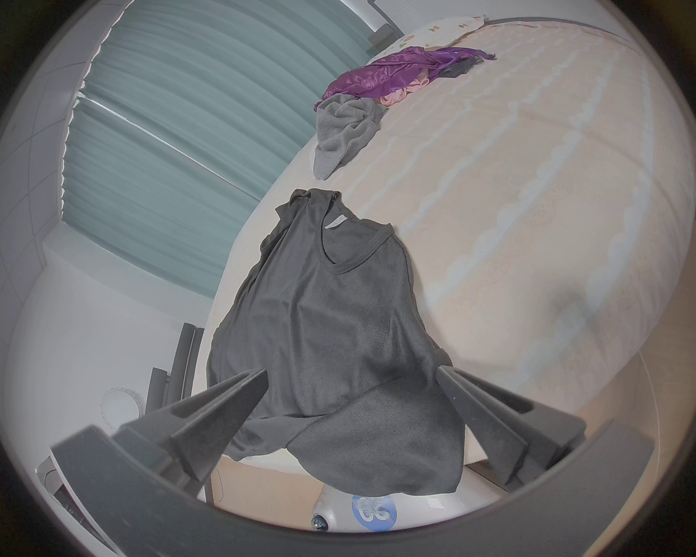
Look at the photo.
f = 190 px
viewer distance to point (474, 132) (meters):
0.154
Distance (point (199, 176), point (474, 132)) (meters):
1.935
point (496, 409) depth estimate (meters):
0.044
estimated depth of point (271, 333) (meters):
0.268
